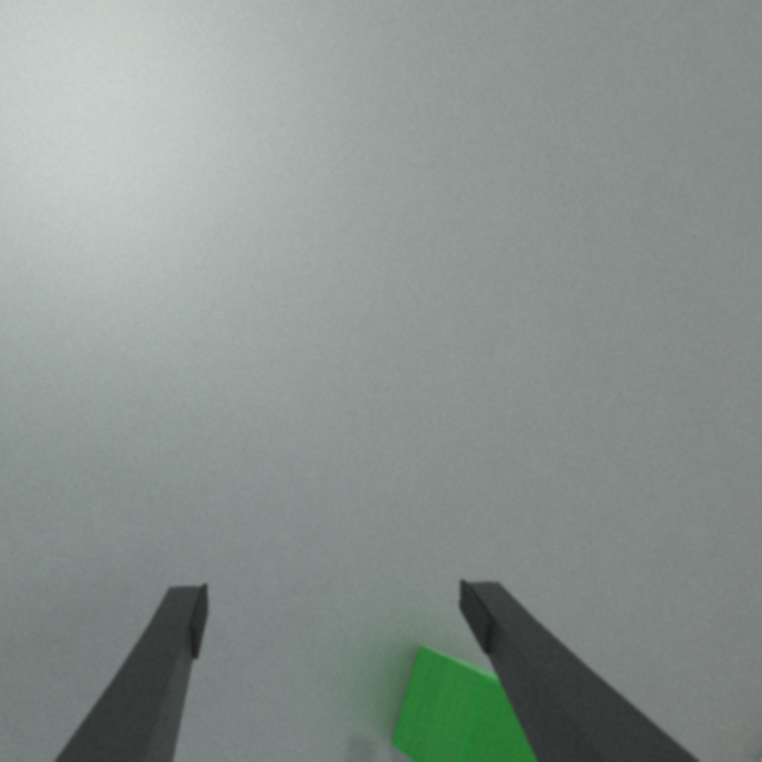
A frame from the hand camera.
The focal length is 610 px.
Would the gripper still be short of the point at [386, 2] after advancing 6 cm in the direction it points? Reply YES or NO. YES
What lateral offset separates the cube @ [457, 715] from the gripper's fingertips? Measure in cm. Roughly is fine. Right by 4 cm
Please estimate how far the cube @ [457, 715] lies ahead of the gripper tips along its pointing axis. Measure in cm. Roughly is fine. 3 cm
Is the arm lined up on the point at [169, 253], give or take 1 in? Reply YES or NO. NO
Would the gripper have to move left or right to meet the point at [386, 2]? Right
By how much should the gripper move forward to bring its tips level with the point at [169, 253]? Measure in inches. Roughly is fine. 2 in
